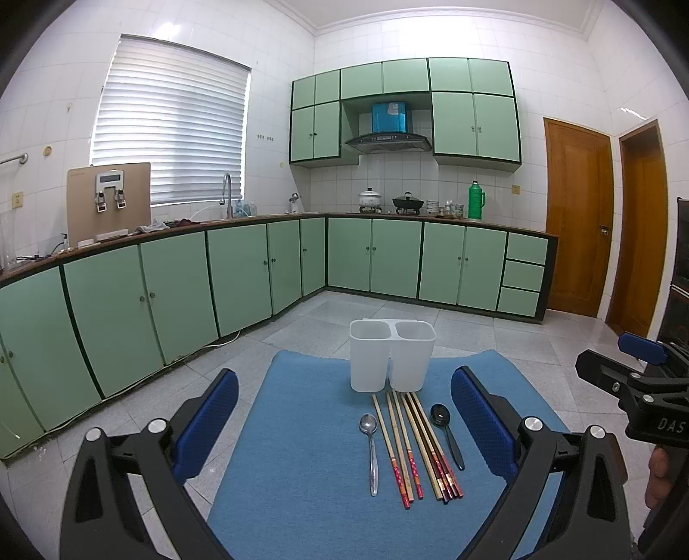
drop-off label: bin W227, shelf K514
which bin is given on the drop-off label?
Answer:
bin W227
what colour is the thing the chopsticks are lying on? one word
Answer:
blue
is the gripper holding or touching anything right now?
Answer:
no, nothing
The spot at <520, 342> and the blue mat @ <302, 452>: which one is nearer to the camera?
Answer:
blue mat @ <302, 452>
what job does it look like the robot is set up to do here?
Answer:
it looks like sorting the chopsticks and spoons into the holder.
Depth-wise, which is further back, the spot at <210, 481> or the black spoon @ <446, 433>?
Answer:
spot at <210, 481>
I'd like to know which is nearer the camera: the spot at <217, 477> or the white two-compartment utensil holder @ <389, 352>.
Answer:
white two-compartment utensil holder @ <389, 352>
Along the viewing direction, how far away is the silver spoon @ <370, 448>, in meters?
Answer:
0.344
